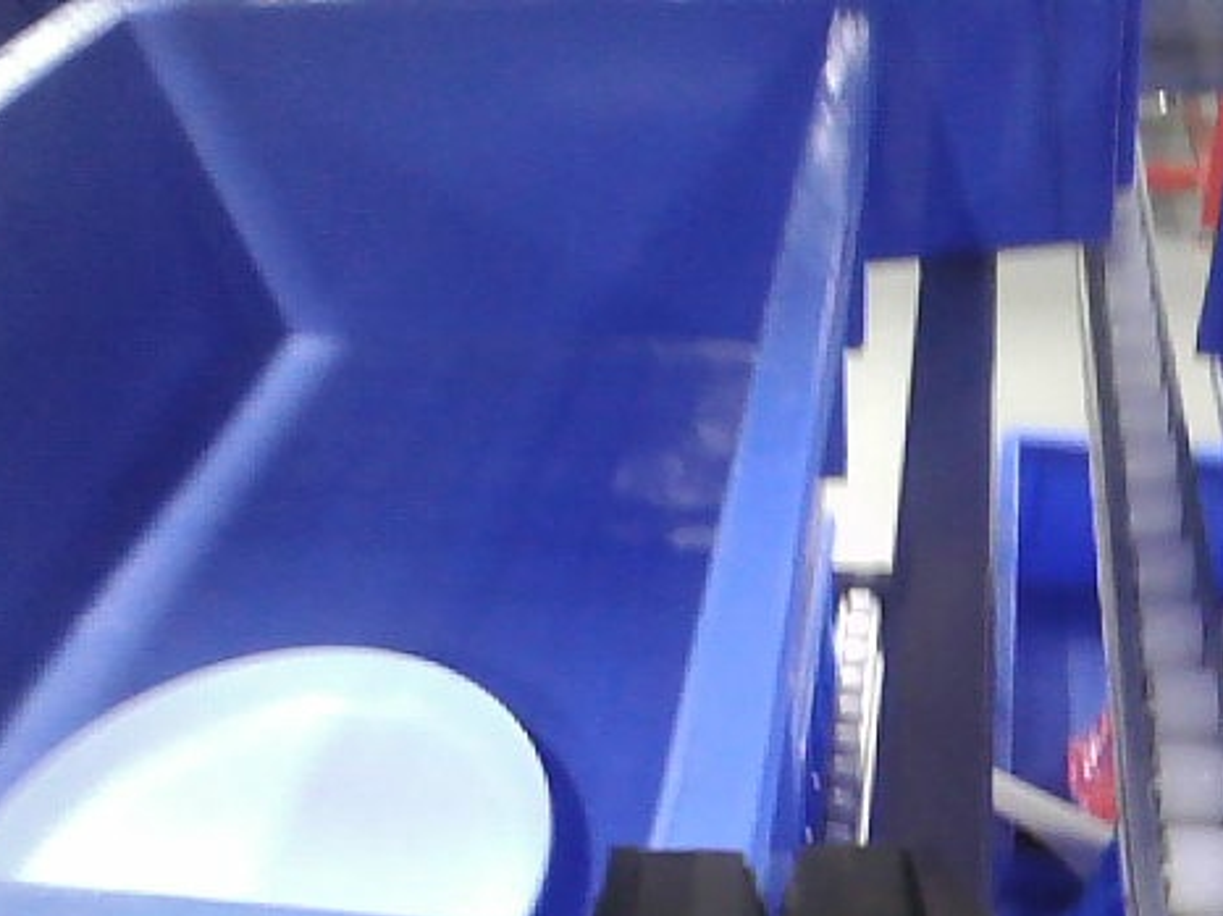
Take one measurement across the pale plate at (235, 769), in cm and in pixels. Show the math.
True span: about 18.1 cm
Edges: (54, 752), (550, 799)
Span in pixels = sqrt((550 - 54)^2 + (799 - 752)^2) = 498 px
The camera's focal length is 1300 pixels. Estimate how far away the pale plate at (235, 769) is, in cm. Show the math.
Distance from the camera = focal length * true span / span in pixels = 1300 * 18.1 / 498 = 47.2 cm
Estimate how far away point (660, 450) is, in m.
0.59
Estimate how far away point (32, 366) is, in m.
0.53
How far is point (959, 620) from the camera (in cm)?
45.5
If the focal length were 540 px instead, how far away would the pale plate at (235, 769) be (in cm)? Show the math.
Distance from the camera = focal length * true span / span in pixels = 540 * 18.1 / 498 = 19.6 cm
